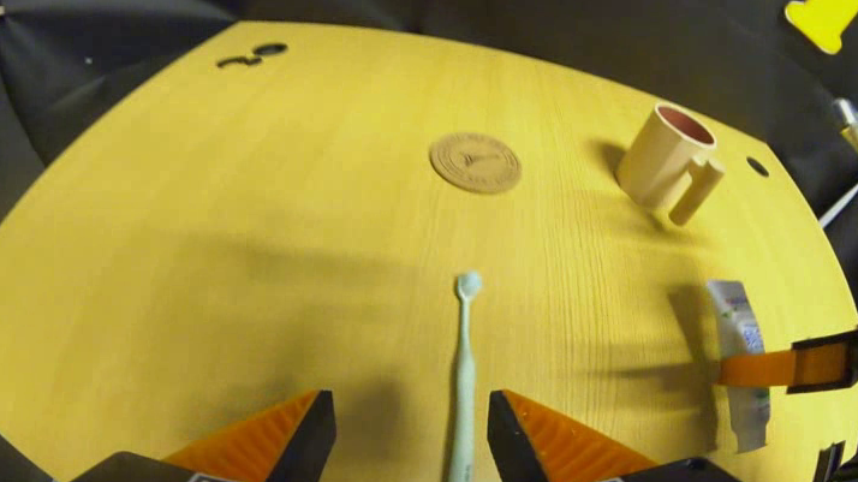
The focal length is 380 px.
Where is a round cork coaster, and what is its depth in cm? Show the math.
Location: (475, 162)
Opposite edges: (429, 151), (519, 173)
Apparent size = √((519 − 429)² + (173 − 151)²) = 93 px
Actual size ≈ 8.7 cm
Depth = focal length × actual size ÷ apparent size = 380 × 8.7 ÷ 93 = 35.5 cm
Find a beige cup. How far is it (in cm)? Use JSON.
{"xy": [673, 150], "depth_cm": 29.3}
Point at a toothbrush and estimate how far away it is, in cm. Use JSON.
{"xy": [470, 283], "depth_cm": 25.7}
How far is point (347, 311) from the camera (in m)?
0.23
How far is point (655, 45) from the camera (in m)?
0.47
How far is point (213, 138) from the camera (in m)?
0.33
